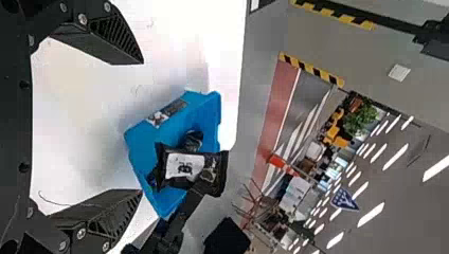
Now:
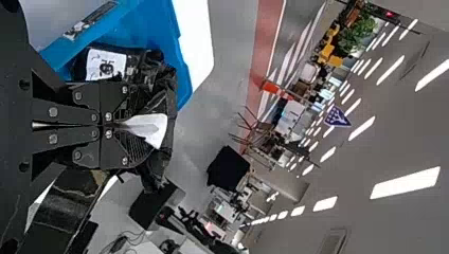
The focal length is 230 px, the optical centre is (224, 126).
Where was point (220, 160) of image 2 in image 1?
[220, 232]
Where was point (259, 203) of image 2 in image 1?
out of view
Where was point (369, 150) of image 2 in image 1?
[380, 241]
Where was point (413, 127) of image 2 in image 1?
[426, 220]
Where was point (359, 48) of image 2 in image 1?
[363, 132]
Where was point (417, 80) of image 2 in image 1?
[424, 171]
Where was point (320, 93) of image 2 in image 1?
[326, 172]
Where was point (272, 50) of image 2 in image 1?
[281, 127]
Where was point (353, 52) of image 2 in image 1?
[357, 135]
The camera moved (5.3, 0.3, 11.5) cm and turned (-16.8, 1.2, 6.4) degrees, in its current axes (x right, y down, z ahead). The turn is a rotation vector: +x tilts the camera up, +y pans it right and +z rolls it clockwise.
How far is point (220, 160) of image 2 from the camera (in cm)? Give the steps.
Match in image 1: (220, 232)
Lens distortion: small
Corrected for the turn = (220, 232) rotated by (16.8, -1.2, -6.4) degrees = (223, 158)
Disparity in x = 223 - 220 = 3 px, too small to triangulate
Depth by eye ~ 465.3 cm
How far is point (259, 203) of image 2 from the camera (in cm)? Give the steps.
Match in image 1: out of view, so can't triangulate
Depth by eye ~ 732.6 cm
